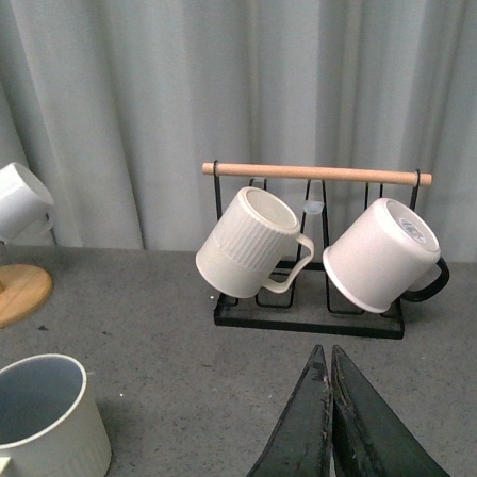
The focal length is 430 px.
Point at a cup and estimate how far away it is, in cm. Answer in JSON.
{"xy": [256, 231], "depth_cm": 41.8}
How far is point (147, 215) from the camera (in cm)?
64.1
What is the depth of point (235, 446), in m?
0.375
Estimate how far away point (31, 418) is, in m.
0.341
